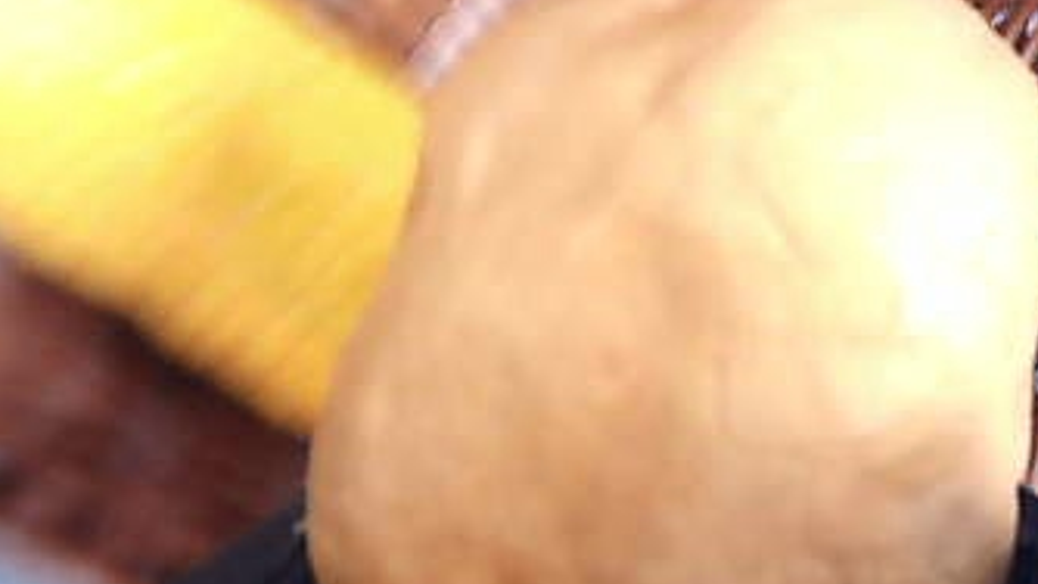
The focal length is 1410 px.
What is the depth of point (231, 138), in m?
0.222
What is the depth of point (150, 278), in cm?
22.1
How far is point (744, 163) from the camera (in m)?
0.095
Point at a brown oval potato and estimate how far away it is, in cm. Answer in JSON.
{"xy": [675, 436], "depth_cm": 9.3}
